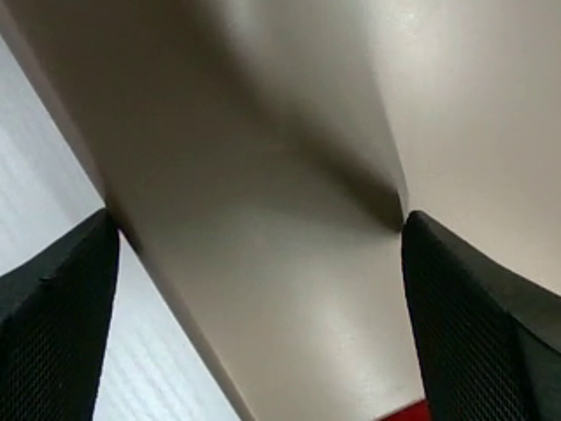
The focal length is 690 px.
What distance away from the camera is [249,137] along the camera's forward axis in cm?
13.1

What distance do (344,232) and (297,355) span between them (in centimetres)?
3.6

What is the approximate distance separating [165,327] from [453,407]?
0.497 feet

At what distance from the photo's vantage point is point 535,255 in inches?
6.69

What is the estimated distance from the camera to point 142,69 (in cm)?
11.9

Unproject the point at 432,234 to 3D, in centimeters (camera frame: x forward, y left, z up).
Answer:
(12.9, -2.8, -0.4)

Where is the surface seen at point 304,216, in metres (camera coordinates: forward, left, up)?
(0.145, -0.005, -0.001)

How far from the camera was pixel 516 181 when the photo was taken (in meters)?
0.155

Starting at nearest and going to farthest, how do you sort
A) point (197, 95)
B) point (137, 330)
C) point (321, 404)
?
1. point (197, 95)
2. point (321, 404)
3. point (137, 330)

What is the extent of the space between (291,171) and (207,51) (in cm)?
3.1

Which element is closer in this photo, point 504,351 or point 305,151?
point 504,351

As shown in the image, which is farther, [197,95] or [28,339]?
[197,95]

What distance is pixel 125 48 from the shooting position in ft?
0.379

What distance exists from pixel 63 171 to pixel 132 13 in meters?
0.100

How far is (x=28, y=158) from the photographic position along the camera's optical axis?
19.6 cm

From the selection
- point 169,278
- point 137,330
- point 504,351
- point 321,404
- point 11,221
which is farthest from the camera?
point 137,330

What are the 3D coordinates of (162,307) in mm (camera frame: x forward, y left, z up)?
(242, 41, -33)

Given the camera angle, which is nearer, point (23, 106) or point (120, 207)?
point (120, 207)

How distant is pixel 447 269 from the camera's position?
0.376ft

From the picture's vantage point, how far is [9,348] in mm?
87

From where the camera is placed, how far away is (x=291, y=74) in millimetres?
126

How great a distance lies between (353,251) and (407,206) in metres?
0.016

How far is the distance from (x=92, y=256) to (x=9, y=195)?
0.298 ft
